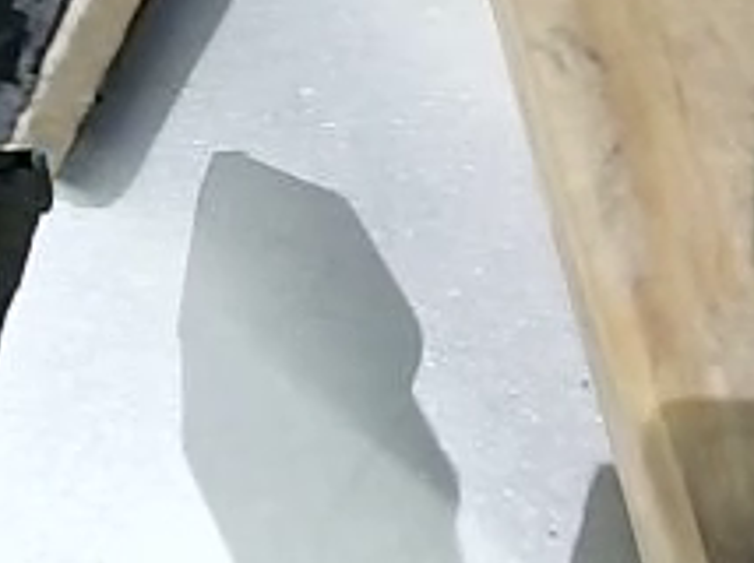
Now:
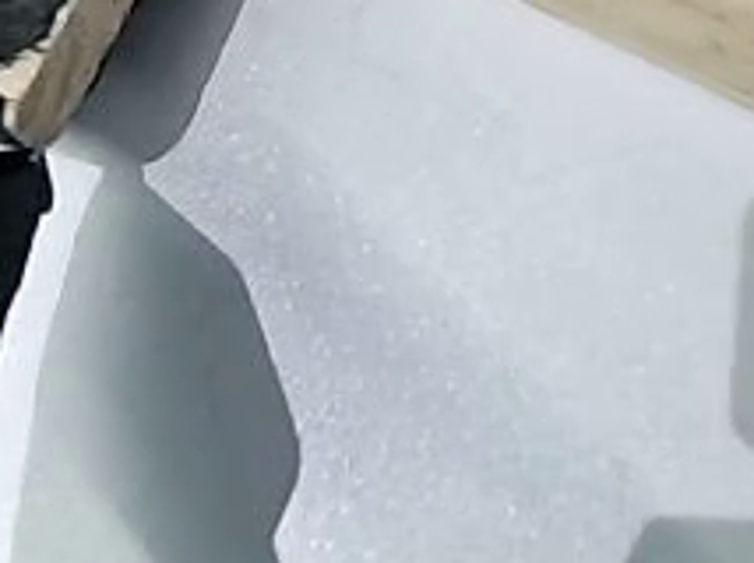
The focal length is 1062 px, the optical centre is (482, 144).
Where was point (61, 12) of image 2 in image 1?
moved
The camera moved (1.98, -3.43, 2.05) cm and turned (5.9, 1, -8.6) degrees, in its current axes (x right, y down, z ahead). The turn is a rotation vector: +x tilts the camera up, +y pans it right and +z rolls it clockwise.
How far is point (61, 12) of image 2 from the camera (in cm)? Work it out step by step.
Same point in image 1: it moved, so can't triangulate
Estimated depth ≈ 9.2 cm
